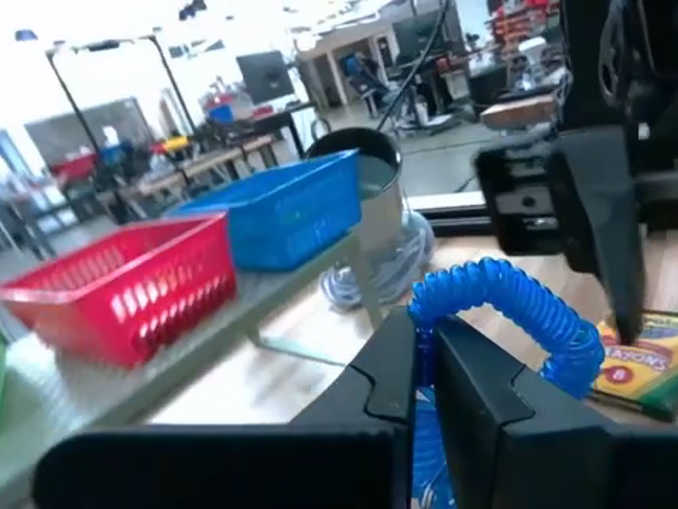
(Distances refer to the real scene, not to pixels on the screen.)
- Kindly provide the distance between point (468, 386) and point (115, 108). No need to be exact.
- 12 feet
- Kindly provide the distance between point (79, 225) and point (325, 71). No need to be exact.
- 7 feet
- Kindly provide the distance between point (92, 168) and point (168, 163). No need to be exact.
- 2 feet
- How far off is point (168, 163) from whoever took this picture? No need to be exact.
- 8 feet
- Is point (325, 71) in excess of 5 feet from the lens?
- Yes
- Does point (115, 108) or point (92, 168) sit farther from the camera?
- Point (115, 108)
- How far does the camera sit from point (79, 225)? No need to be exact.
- 10 feet
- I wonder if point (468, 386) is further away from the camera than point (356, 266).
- No
